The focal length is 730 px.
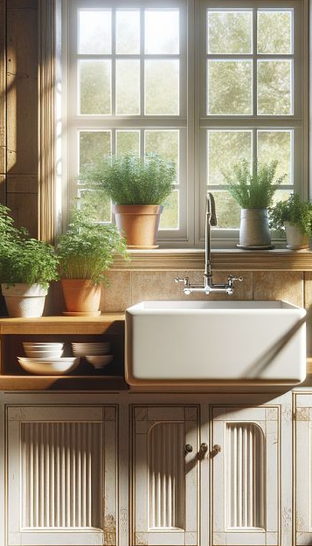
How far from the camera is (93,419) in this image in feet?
8.69

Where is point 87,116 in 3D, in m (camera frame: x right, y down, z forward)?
(-0.30, -0.70, 3.32)

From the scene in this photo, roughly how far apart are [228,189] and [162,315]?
40.7 inches

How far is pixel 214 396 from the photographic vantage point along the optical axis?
8.66ft

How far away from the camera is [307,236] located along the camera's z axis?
308 cm

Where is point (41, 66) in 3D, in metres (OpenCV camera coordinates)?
(-0.48, -0.86, 3.12)

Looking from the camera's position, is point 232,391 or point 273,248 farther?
point 273,248

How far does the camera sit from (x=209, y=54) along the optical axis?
3.31m

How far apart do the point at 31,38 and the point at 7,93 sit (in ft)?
0.83

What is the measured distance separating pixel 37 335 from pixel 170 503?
2.72 feet

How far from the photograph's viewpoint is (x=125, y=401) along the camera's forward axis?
2.65 m

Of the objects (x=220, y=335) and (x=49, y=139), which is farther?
(x=49, y=139)

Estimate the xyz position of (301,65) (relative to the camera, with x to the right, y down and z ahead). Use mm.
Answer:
(650, -923, 3278)

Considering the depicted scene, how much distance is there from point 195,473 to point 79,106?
1706 mm

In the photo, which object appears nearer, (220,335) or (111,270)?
(220,335)

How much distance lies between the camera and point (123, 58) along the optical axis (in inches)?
131

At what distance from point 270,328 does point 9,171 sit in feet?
4.50

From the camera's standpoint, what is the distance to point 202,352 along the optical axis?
2.40 metres

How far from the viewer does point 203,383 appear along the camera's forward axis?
7.95 feet

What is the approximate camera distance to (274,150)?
10.8 ft

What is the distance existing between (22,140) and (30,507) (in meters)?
1.50
